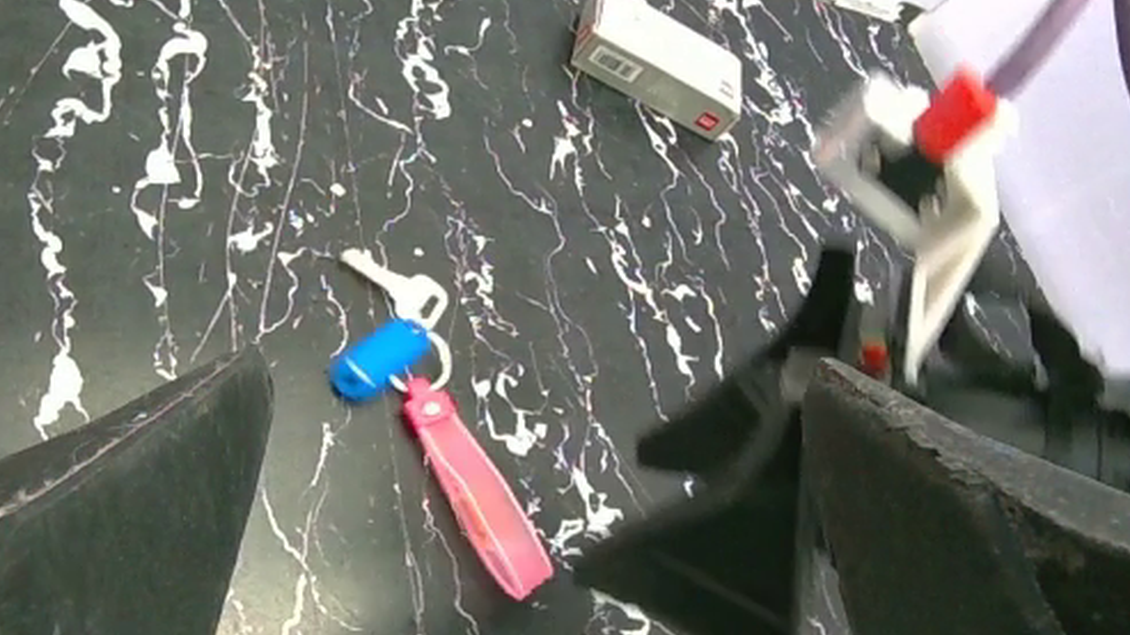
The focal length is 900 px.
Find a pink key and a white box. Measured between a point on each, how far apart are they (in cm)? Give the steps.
Pink key: at (496, 523), depth: about 38.2 cm
White box: at (642, 53), depth: about 56.1 cm
Offset across the image: about 25.4 cm
Depth offset = 56.1 - 38.2 = 17.9 cm
Total distance = sqrt(offset across the image^2 + depth offset^2) = sqrt(25.4^2 + 17.9^2) = 31.1 cm
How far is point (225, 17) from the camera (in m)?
0.45
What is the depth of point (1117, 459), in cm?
23.1
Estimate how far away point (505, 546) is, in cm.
37.8
